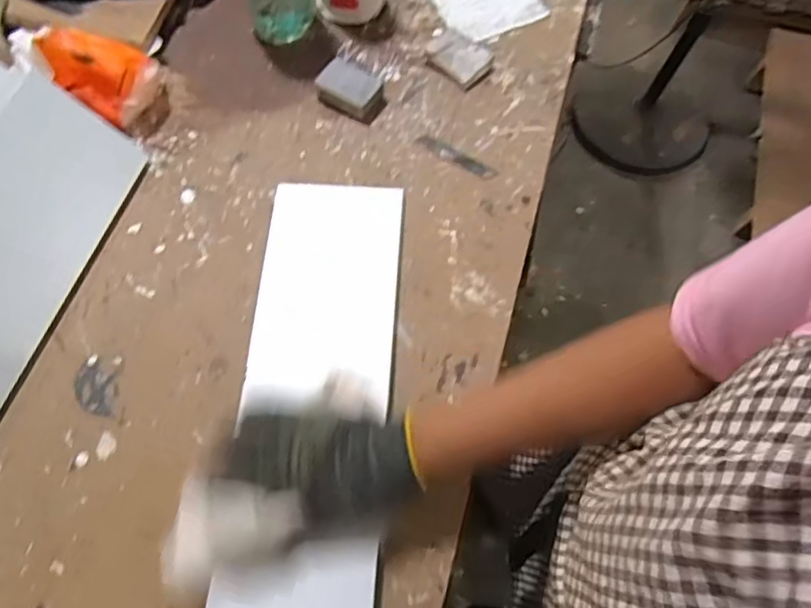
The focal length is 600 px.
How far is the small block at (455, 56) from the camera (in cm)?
70.8
